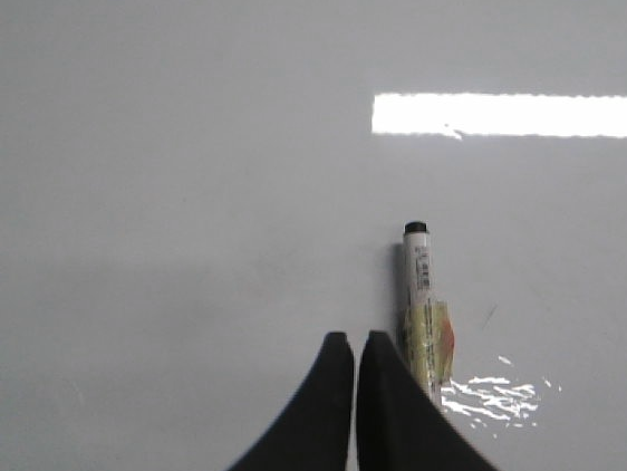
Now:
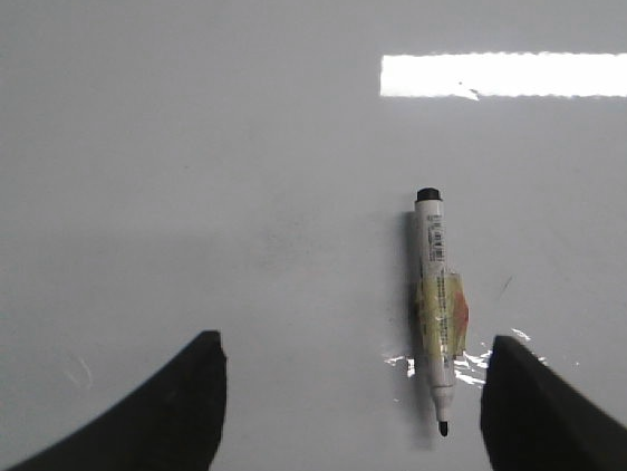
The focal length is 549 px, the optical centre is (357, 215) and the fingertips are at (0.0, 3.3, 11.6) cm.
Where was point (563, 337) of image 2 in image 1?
[546, 364]
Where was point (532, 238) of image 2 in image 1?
[516, 269]
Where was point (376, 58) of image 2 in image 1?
[367, 101]
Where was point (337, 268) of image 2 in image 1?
[328, 296]
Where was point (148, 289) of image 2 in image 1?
[143, 315]
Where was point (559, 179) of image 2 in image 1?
[541, 214]
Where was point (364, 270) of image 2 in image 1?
[354, 298]
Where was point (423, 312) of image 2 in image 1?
[411, 338]
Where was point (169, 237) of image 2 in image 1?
[164, 265]
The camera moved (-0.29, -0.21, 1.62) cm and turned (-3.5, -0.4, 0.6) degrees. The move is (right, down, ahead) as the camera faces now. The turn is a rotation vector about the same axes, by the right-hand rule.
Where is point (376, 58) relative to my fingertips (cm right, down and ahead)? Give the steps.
In image 1: (367, 101)
Lens distortion: small
With the camera's turn undone = (367, 101) rotated by (3.5, 0.4, -0.6) degrees = (370, 65)
Parallax in y = 65 - 58 = 7 px, too small to triangulate
Depth by eye: about 34.1 cm
Right of the camera = (x - centre x) * depth / focal length = (376 - 357) * 34.1 / 549 = 1.2 cm
Down from the camera = (y - centre y) * depth / focal length = (58 - 215) * 34.1 / 549 = -9.8 cm
Offset = (right, down, depth) - fingertips = (1.2, -9.8, 34.1) - (0.0, 3.3, 11.6) = (1.2, -13.1, 22.5) cm
Would the fingertips close on that exact spot? no
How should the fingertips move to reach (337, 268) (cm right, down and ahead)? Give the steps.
In image 1: (328, 296)
Lens distortion: small
With the camera's turn undone = (328, 296) rotated by (3.5, 0.4, -0.6) degrees = (333, 262)
Parallax in y = 262 - 268 = -6 px, too small to triangulate
Depth by eye: about 31.8 cm
Right of the camera = (x - centre x) * depth / focal length = (337 - 357) * 31.8 / 549 = -1.2 cm
Down from the camera = (y - centre y) * depth / focal length = (268 - 215) * 31.8 / 549 = 3.1 cm
Offset = (right, down, depth) - fingertips = (-1.2, 3.1, 31.8) - (0.0, 3.3, 11.6) = (-1.2, -0.2, 20.2) cm
Would the fingertips close on that exact spot? no
